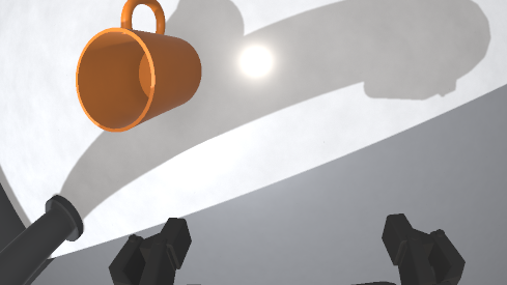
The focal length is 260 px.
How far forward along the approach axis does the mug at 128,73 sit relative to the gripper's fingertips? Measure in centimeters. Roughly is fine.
Roughly 15 cm
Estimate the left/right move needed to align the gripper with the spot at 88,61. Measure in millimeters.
169 mm to the left
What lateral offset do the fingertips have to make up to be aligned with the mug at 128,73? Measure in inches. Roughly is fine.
7 in to the left
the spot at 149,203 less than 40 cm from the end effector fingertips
Yes
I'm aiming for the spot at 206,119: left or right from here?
Left
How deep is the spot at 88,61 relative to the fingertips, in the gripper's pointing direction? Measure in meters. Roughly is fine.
Roughly 0.08 m
